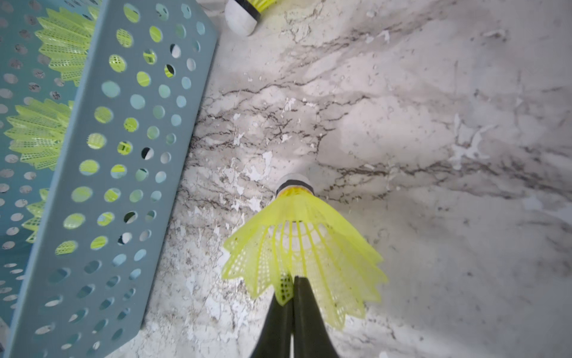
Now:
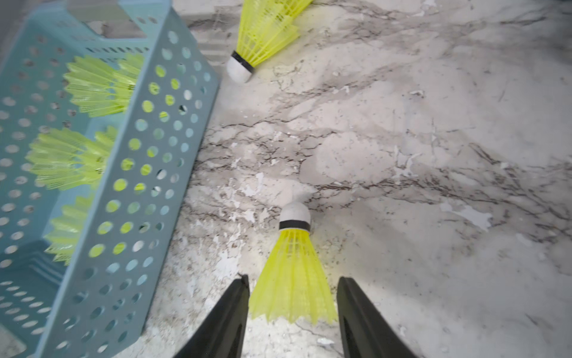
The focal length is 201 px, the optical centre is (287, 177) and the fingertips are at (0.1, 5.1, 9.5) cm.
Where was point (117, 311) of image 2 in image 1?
[106, 310]
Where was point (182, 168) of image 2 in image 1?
[175, 146]
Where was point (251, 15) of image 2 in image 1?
out of view
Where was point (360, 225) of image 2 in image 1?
[398, 223]
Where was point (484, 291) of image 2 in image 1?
out of view
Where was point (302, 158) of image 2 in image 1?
[322, 133]
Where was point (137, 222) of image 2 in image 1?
[119, 212]
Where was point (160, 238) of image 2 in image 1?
[152, 228]
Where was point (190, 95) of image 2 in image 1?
[179, 52]
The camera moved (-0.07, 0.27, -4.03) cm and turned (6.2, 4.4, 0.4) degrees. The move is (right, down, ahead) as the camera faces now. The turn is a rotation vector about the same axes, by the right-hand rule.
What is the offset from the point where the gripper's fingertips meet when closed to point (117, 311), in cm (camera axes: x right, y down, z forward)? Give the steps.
Match in image 1: (106, 310)
Lens distortion: small
Without the rotation = (106, 310) rotated by (-6.2, -4.4, -0.4) degrees = (59, 359)
Disparity in x = 59 - 117 = -58 px
Pixels from centre = 59 - 287 = -228 px
Depth = (focal length × move right - pixels from centre × move ahead) / disparity = (201 × (-0.07) - (-228) × (-4.03)) / (-58) = (-14.07 - 918.84) / (-58) = -932.91 / (-58) = 16.1 cm
Right of the camera ≈ -13.7 cm
Down from the camera ≈ 10.0 cm
Offset = (right, down, depth) - fingertips = (-13.7, 10.0, 16.1) - (0.1, 5.1, 9.5) = (-13.8, 4.9, 6.6) cm
Is that point where the fingertips would close? no
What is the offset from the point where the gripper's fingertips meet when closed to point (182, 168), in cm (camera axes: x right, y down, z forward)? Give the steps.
Match in image 1: (175, 146)
Lens distortion: small
Without the rotation = (175, 146) rotated by (-6.2, -4.4, -0.4) degrees = (155, 168)
Disparity in x = 155 - 182 = -27 px
Pixels from centre = 155 - 287 = -132 px
Depth = (focal length × move right - pixels from centre × move ahead) / disparity = (201 × (-0.07) - (-132) × (-4.03)) / (-27) = (-14.07 - 531.96) / (-27) = -546.03 / (-27) = 20.2 cm
Right of the camera = (x - centre x) × depth / focal length = (182 - 287) × 20.2 / 201 = -10.6 cm
Down from the camera = (y - centre y) × depth / focal length = (168 - 177) × 20.2 / 201 = -0.9 cm
Offset = (right, down, depth) - fingertips = (-10.6, -0.9, 20.2) - (0.1, 5.1, 9.5) = (-10.7, -6.0, 10.7) cm
Is that point where the fingertips would close? no
